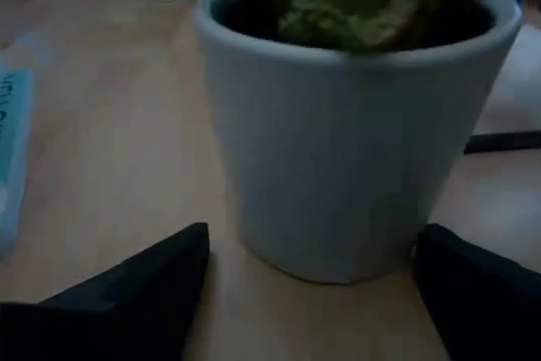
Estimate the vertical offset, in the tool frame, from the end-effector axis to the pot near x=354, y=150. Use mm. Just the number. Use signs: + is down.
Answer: -39
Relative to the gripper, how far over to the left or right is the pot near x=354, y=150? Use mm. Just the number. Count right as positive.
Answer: +5
